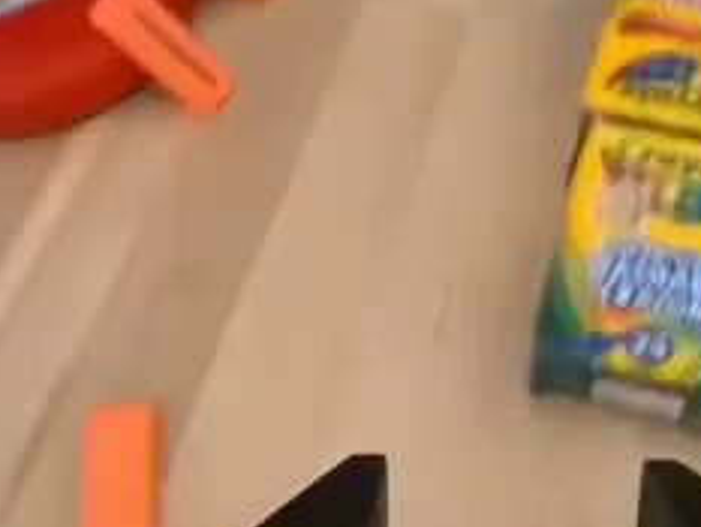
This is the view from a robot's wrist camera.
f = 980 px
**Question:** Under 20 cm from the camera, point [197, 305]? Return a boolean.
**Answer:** false

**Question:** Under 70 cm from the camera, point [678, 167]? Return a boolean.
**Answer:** true

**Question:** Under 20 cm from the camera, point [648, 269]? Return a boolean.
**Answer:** false

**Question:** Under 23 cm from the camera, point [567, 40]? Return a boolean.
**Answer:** false

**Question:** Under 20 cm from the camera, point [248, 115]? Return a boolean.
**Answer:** false

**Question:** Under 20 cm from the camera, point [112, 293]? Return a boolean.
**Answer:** false

